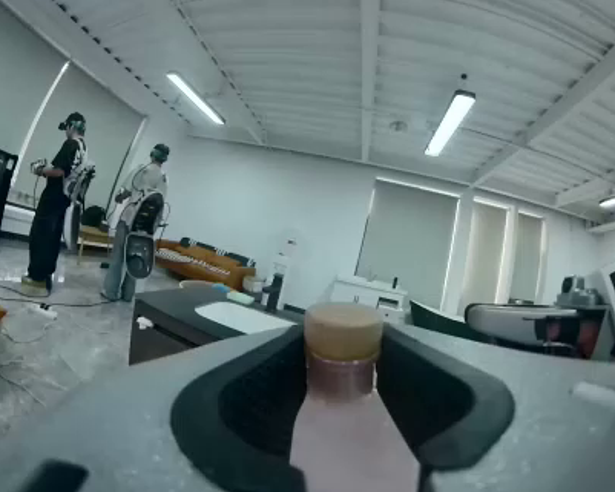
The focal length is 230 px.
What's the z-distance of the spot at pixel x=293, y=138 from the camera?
3.89 m.
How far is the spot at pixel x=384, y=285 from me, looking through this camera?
3.42 m.
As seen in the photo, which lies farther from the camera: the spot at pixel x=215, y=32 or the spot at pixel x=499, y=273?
The spot at pixel x=499, y=273.
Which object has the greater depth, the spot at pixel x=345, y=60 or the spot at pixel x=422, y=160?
The spot at pixel x=422, y=160.
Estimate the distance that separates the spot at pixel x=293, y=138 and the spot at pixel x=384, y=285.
2.97 m.
